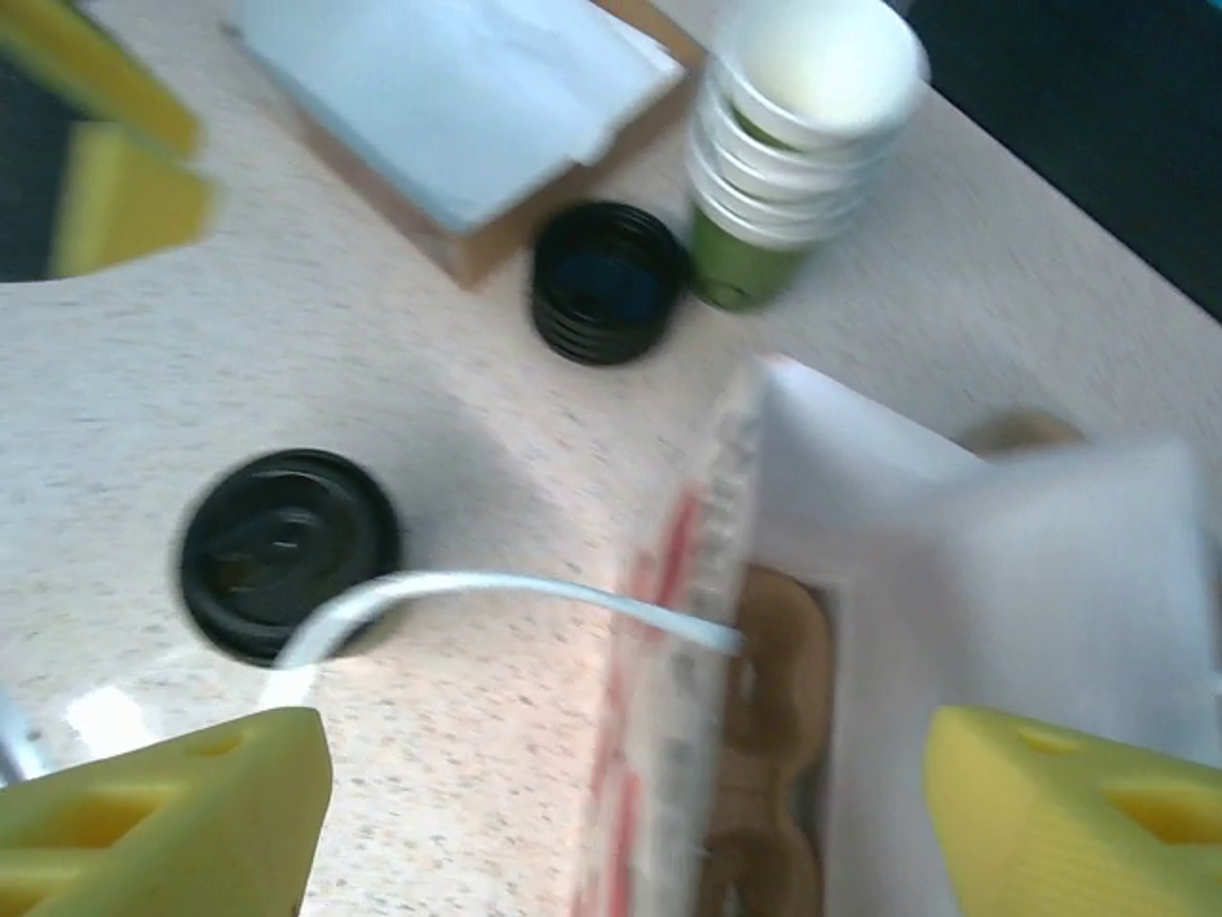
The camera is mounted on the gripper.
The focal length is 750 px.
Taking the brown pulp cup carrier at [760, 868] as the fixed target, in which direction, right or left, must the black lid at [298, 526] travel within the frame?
Right.

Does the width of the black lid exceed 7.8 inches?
No.

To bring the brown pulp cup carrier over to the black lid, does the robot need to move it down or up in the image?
Up.

